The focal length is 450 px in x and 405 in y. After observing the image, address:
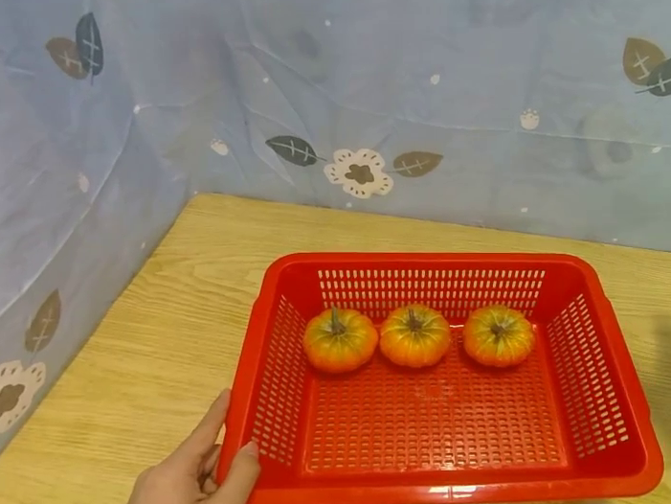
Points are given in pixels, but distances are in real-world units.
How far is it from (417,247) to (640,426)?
38.0 centimetres

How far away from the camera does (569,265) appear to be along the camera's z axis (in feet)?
1.41

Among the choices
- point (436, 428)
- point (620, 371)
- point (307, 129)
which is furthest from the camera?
point (307, 129)

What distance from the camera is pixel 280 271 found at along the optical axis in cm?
47.3

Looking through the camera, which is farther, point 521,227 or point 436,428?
point 521,227

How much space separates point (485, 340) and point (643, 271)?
0.29 m

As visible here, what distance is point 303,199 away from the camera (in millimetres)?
692

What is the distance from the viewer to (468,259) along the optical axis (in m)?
0.46

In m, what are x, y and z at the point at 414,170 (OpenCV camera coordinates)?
(0.104, -0.119, 0.592)

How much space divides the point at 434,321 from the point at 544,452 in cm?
18.6

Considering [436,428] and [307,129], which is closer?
[436,428]

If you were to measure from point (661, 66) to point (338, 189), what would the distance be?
41.6 centimetres

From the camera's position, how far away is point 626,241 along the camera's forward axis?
0.57 m

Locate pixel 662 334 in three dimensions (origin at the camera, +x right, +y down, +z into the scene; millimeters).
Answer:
(400, 110, 477)

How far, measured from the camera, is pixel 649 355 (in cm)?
46.0

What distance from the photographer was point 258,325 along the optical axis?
432 mm

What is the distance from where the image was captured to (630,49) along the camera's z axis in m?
0.41

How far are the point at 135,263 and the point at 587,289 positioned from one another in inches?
21.32

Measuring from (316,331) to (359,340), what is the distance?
4.7 cm

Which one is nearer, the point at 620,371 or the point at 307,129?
the point at 620,371

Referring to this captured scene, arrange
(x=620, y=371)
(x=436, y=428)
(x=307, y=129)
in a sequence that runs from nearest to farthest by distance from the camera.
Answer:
(x=620, y=371) < (x=436, y=428) < (x=307, y=129)

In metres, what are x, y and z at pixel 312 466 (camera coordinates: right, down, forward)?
(-0.023, 0.229, 0.428)

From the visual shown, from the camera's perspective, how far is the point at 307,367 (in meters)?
0.49
